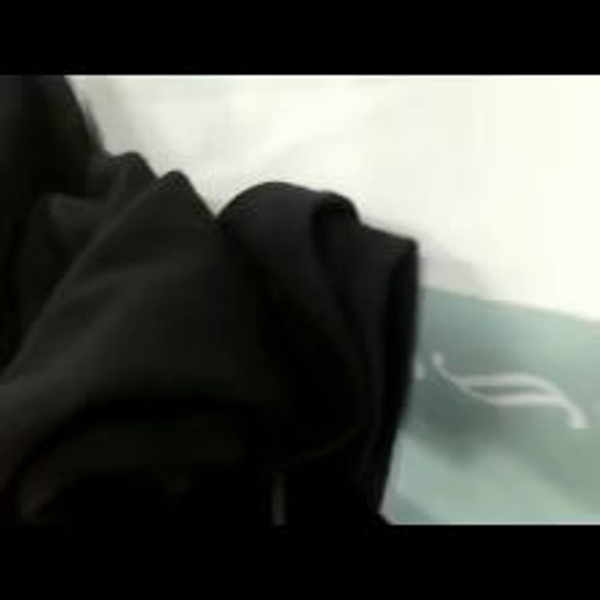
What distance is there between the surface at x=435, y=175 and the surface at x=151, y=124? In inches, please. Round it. 4
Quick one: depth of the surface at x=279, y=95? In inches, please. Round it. 6
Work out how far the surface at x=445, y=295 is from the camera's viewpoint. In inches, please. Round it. 5
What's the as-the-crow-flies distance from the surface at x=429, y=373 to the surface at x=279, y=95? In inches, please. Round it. 3
